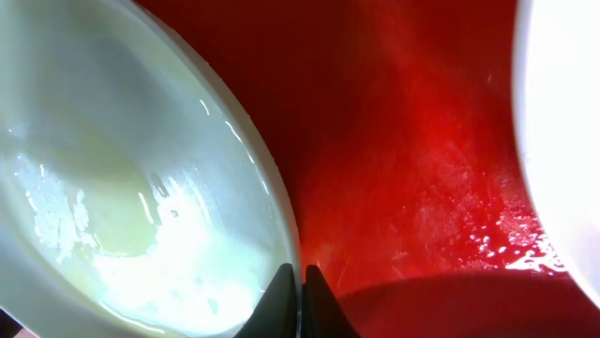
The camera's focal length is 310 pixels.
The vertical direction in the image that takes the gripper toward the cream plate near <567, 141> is up.
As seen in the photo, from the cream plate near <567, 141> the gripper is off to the left.
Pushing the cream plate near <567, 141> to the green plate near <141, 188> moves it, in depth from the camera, farther
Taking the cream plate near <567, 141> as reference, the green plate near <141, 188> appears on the left side in the photo.
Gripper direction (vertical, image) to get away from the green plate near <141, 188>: down.
